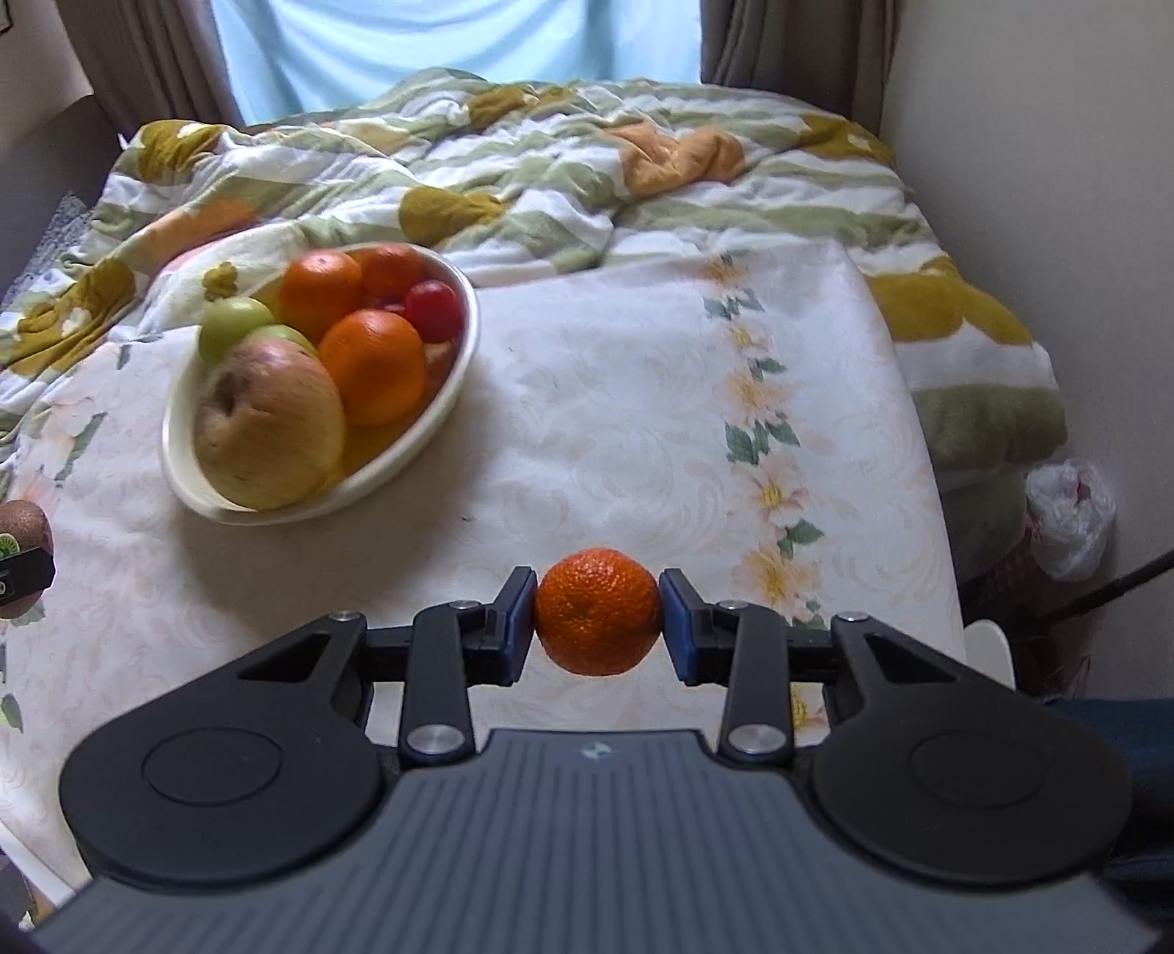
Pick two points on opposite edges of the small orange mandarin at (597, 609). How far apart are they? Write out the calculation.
Real size ≈ 3.1 cm
Opposite edges: (594, 547), (602, 676)
Size in pixels = √((602 − 594)² + (676 − 547)²) = 129 px
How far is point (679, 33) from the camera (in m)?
1.093
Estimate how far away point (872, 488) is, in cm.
22.9
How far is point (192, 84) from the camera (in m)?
0.910
